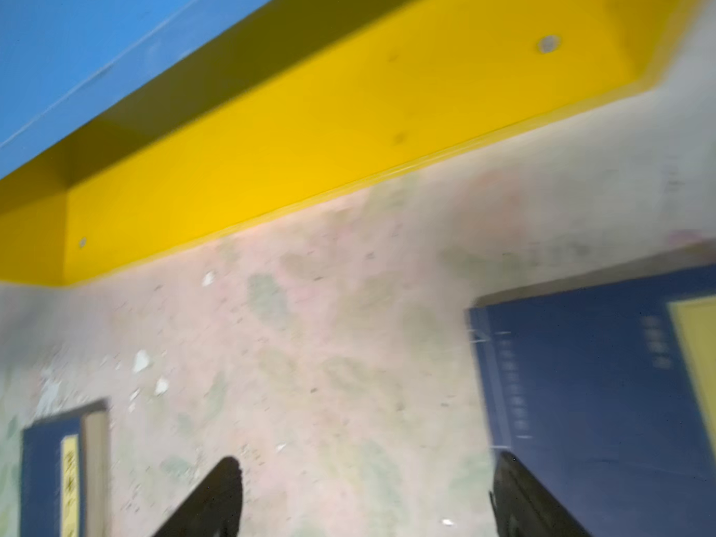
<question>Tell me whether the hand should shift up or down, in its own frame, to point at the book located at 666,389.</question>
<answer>down</answer>
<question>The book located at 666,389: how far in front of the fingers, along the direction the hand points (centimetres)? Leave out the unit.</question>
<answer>4.9</answer>
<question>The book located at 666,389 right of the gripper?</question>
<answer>Yes.</answer>
